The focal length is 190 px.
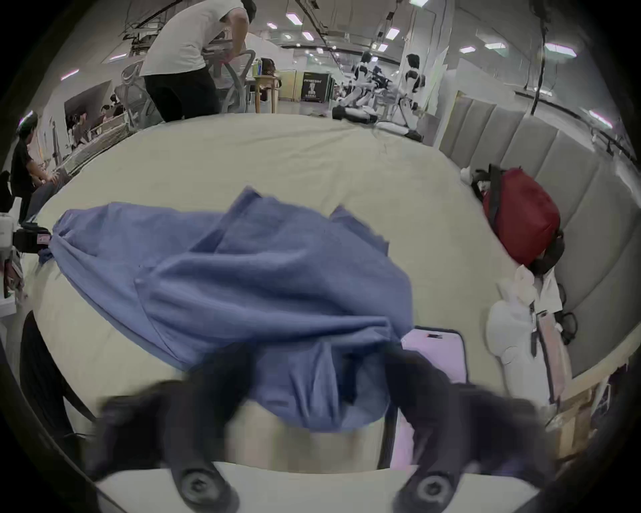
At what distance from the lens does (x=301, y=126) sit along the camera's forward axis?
0.59 m

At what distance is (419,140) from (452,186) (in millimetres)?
2555

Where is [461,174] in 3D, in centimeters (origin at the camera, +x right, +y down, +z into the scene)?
(50.4, -29.5, 51.7)

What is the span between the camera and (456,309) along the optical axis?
0.581ft

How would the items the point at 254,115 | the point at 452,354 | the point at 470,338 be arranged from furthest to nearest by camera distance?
the point at 254,115
the point at 470,338
the point at 452,354

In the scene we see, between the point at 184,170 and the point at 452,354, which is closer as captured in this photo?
the point at 452,354

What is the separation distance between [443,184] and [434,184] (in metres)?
0.05

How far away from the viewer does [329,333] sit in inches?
4.55

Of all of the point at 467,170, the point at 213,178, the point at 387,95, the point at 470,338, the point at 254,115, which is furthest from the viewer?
the point at 387,95

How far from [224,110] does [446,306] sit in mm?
1632

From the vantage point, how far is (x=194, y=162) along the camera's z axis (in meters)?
0.32

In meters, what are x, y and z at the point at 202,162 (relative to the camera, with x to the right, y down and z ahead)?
(-0.248, -0.197, 0.318)

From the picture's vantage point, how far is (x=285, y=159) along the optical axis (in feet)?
1.15

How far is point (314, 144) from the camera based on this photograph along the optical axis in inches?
17.43

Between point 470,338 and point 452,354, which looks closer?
point 452,354

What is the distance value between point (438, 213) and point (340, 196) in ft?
0.63

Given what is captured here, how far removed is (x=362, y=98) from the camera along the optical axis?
8.891ft

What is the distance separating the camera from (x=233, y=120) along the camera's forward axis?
648 millimetres

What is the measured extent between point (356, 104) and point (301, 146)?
363.7cm

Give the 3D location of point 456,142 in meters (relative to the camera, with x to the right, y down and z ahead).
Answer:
(0.624, -0.522, 0.620)

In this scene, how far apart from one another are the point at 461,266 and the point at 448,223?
104 millimetres

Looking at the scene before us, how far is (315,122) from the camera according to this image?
67.1 cm

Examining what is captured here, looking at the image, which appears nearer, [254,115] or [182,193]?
[182,193]
